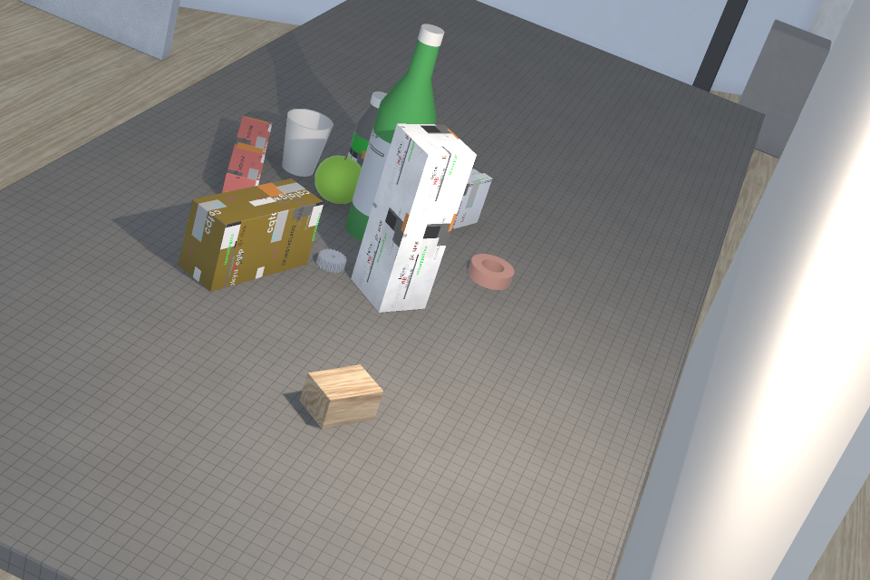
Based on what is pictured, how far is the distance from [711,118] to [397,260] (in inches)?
48.59

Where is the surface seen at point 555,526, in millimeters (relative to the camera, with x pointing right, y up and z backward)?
(126, -245, -1324)

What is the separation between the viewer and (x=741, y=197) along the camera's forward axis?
392.6 centimetres

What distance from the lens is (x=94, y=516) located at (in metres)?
1.15

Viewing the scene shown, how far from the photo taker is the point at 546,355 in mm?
1608

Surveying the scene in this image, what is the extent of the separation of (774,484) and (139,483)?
0.58 m

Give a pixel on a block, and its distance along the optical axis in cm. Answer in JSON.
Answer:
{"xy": [341, 396], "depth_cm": 134.2}

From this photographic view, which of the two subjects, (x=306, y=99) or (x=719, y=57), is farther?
(x=719, y=57)

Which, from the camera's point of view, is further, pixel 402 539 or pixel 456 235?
pixel 456 235

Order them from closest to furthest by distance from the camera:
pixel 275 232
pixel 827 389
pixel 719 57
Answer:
1. pixel 827 389
2. pixel 275 232
3. pixel 719 57

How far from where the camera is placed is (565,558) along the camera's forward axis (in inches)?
50.57

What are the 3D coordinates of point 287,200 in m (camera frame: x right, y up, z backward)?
(-0.180, 0.109, -1.558)

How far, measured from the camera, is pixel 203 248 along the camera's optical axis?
1502 millimetres

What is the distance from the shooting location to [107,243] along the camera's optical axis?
1.54 m

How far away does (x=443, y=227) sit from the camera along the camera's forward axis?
61.12 inches

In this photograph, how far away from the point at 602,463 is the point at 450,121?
2.901 feet

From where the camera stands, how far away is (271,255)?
1.56m

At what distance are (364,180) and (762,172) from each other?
274.2 centimetres
